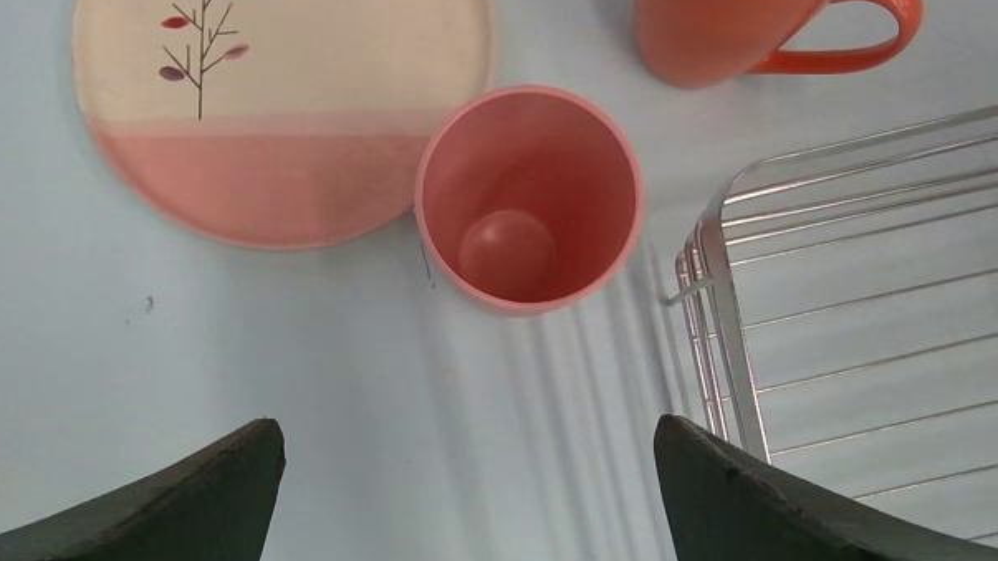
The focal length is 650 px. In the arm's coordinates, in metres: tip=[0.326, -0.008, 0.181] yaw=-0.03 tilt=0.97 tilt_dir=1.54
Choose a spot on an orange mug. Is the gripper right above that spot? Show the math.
Orange mug: at (717, 17)
Spot straight below the gripper: (471, 425)
Error right in the image ≈ 0.099 m
Error up in the image ≈ 0.161 m
Image right, in the arm's axes = (cos(yaw), sin(yaw)) = (cos(-0.03), sin(-0.03)) = (1.000, -0.030)
Image up, in the arm's axes = (-sin(yaw), cos(yaw)) = (0.030, 1.000)
Move = error right * image right + error up * image up = 0.099 * (1.000, -0.030) + 0.161 * (0.030, 1.000) = (0.104, 0.158) m
Goal = tip + move = (0.326, -0.008) + (0.104, 0.158) = (0.430, 0.150) m
Distance to move = sqrt(0.104^2 + 0.158^2) = 0.189 m
Lined up (within 0.02 m)? 0.189 >= 0.02, so no
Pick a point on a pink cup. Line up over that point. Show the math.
Pink cup: at (528, 179)
Spot straight below the gripper: (471, 425)
Error right in the image ≈ 0.027 m
Error up in the image ≈ 0.109 m
Image right, in the arm's axes = (cos(yaw), sin(yaw)) = (cos(-0.03), sin(-0.03)) = (1.000, -0.030)
Image up, in the arm's axes = (-sin(yaw), cos(yaw)) = (0.030, 1.000)
Move = error right * image right + error up * image up = 0.027 * (1.000, -0.030) + 0.109 * (0.030, 1.000) = (0.030, 0.108) m
Goal = tip + move = (0.326, -0.008) + (0.030, 0.108) = (0.356, 0.100) m
Distance to move = sqrt(0.030^2 + 0.108^2) = 0.112 m
Lined up before moving (within 0.02 m)? 0.112 >= 0.02, so no
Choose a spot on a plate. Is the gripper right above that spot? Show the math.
Plate: at (267, 95)
Spot straight below the gripper: (471, 425)
Error right in the image ≈ -0.101 m
Error up in the image ≈ 0.164 m
Image right, in the arm's axes = (cos(yaw), sin(yaw)) = (cos(-0.03), sin(-0.03)) = (1.000, -0.030)
Image up, in the arm's axes = (-sin(yaw), cos(yaw)) = (0.030, 1.000)
Move = error right * image right + error up * image up = -0.101 * (1.000, -0.030) + 0.164 * (0.030, 1.000) = (-0.096, 0.167) m
Goal = tip + move = (0.326, -0.008) + (-0.096, 0.167) = (0.230, 0.159) m
Distance to move = sqrt((-0.096)^2 + 0.167^2) = 0.193 m
Lined up (within 0.02 m)? 0.193 >= 0.02, so no
